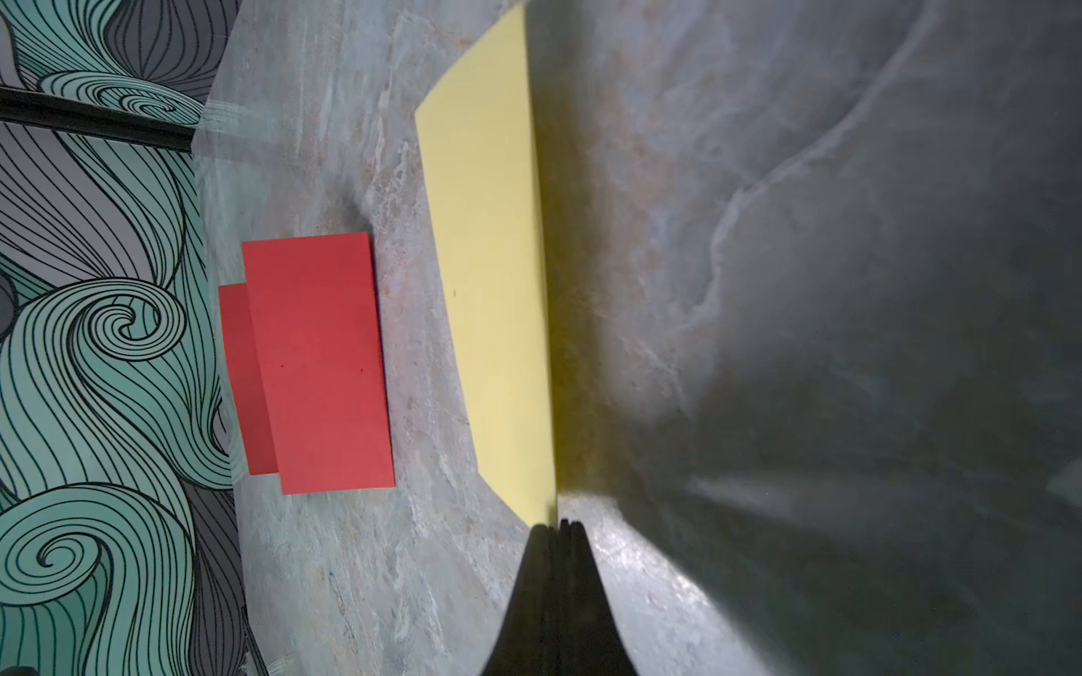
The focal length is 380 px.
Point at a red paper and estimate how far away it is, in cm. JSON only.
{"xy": [310, 275], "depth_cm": 18.1}
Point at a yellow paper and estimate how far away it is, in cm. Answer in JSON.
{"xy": [475, 116], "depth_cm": 11.3}
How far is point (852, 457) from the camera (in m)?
0.065
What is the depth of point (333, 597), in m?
0.279
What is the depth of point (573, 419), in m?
0.105
